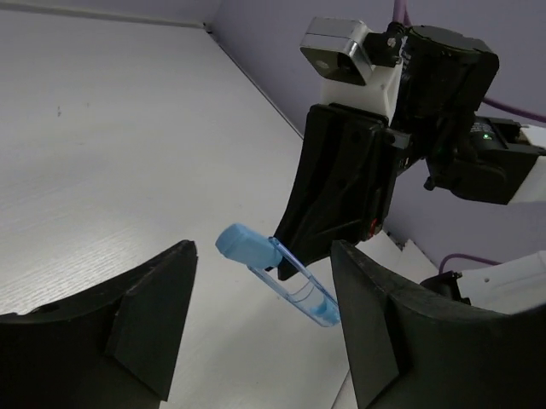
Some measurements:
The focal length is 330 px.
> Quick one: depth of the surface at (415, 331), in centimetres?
6 centimetres.
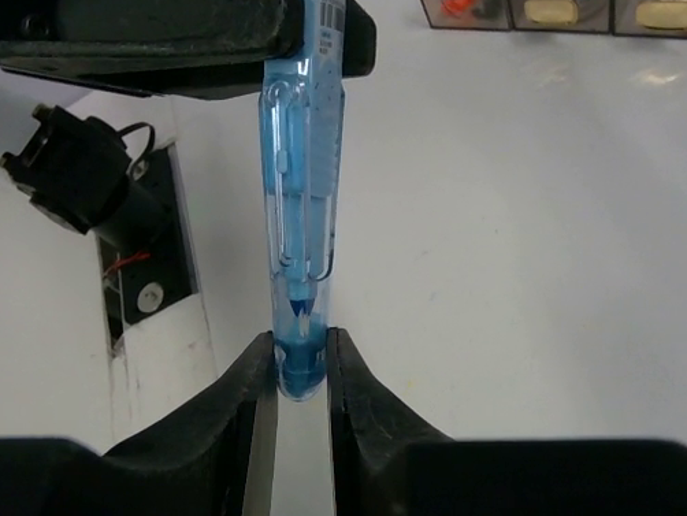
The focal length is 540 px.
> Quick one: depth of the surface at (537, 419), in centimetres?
32 centimetres.
